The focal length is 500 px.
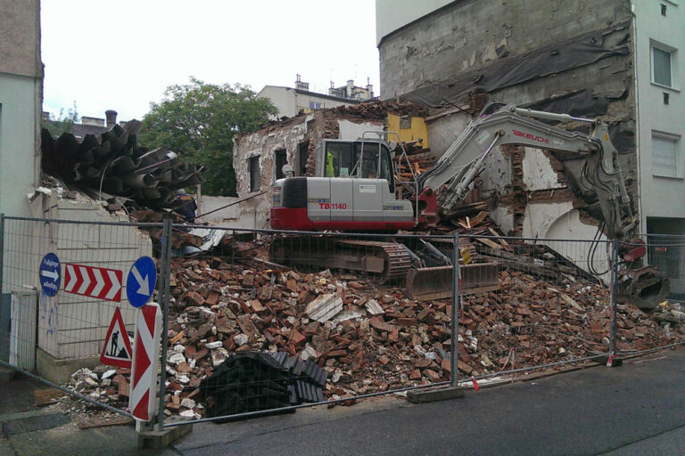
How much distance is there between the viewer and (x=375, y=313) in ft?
23.9

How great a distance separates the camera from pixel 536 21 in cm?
1656

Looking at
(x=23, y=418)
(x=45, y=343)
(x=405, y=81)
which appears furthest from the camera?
(x=405, y=81)

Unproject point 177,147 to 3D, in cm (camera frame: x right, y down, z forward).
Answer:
(-1049, -512, 3194)

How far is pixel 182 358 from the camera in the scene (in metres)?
5.57

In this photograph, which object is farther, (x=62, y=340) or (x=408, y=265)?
(x=408, y=265)

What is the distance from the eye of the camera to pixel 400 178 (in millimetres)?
12281

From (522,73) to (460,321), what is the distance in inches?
474

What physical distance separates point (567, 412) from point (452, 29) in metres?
17.7

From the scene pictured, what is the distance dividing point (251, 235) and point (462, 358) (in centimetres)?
559

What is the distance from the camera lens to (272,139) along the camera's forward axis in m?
20.5

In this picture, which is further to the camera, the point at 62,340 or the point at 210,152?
the point at 210,152

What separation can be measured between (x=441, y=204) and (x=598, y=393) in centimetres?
638

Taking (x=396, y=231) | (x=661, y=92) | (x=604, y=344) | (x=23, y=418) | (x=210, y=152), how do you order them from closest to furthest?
(x=23, y=418), (x=604, y=344), (x=396, y=231), (x=661, y=92), (x=210, y=152)

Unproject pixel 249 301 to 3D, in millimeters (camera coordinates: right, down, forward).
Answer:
(-1278, 1009, 6906)

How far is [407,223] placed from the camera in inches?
419

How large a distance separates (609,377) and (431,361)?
2.58 metres

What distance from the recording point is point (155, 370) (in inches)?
156

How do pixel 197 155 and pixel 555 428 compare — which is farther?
pixel 197 155

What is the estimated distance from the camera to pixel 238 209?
2181 centimetres

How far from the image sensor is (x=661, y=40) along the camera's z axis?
14672 millimetres

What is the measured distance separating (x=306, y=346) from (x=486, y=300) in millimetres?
3080

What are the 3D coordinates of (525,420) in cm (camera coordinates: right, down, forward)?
(183, 193, 504)
